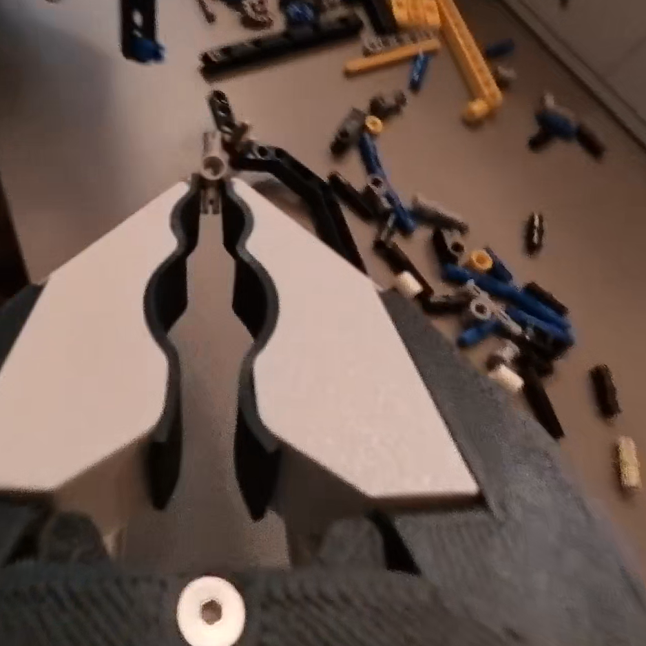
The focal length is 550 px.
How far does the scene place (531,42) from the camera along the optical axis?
29.7 centimetres

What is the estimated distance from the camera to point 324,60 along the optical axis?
0.832 ft

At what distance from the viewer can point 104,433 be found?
0.07 metres

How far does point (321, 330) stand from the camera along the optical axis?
3.50 inches

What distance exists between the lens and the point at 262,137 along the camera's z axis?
8.89 inches

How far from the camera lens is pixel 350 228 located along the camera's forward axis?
22.1 centimetres

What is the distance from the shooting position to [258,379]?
8.0 centimetres

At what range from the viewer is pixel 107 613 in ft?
0.17
